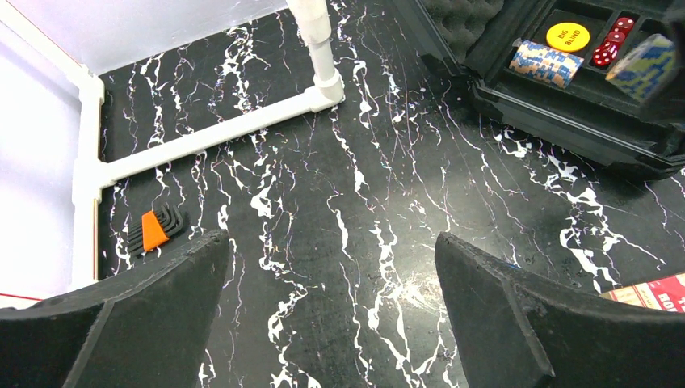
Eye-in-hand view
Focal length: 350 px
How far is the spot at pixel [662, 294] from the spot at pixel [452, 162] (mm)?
Around 225 millimeters
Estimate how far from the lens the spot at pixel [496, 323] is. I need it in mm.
Around 93 millimeters
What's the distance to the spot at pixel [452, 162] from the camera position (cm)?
Around 41.6 centimeters
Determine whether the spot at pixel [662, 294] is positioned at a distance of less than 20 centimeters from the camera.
No
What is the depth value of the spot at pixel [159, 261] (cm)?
Around 10.4 centimeters
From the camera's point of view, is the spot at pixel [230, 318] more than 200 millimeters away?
Yes
